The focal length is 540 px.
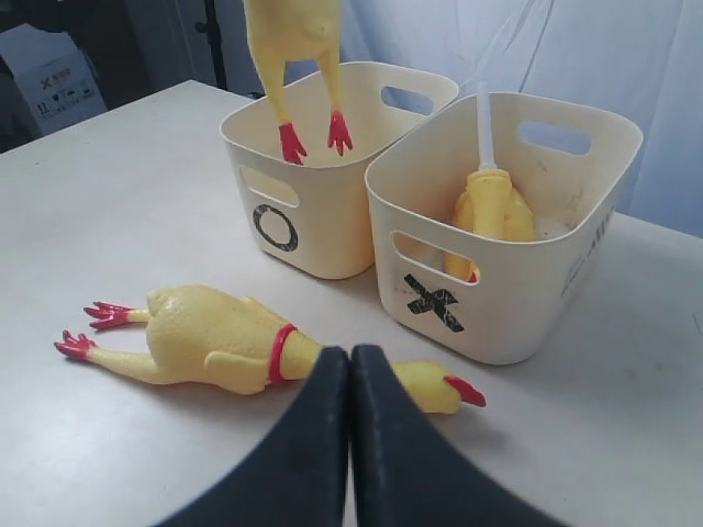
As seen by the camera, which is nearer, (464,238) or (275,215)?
(464,238)

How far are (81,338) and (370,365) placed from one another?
1.572ft

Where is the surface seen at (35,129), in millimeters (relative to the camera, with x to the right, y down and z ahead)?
(-936, -333, 1628)

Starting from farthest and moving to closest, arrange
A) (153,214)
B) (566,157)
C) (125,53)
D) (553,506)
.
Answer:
1. (125,53)
2. (153,214)
3. (566,157)
4. (553,506)

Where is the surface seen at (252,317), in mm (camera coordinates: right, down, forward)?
(-76, 60, 422)

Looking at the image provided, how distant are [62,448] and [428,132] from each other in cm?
41.5

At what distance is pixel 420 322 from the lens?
1.552 ft

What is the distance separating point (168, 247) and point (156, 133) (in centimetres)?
32.6

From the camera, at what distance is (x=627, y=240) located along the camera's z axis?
22.79 inches

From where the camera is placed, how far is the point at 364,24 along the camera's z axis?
95.0 cm

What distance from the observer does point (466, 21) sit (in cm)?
78.4

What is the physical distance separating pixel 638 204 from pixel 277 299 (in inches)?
20.19

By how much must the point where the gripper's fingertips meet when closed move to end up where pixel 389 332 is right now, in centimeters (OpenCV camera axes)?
(3.7, 5.2, 37.5)

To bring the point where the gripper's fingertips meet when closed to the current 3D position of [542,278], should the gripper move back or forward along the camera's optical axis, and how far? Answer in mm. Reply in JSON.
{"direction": "forward", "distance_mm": 267}

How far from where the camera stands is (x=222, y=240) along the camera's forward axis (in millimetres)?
626

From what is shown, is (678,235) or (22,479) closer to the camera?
(22,479)

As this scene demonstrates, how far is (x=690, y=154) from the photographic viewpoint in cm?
66.0

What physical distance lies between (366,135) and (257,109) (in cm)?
17.7

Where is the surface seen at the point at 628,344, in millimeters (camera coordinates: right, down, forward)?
(238, 89, 467)

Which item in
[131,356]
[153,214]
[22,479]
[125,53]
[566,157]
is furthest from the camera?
[125,53]

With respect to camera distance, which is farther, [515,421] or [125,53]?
[125,53]

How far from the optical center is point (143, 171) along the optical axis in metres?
0.772

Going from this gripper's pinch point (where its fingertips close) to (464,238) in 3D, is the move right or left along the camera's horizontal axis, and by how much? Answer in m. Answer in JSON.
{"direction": "right", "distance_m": 0.080}

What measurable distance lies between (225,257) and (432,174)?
24.3cm

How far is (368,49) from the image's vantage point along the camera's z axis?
978mm

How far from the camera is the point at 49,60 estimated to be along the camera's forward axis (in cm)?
159.2

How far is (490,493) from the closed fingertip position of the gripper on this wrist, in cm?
5.8
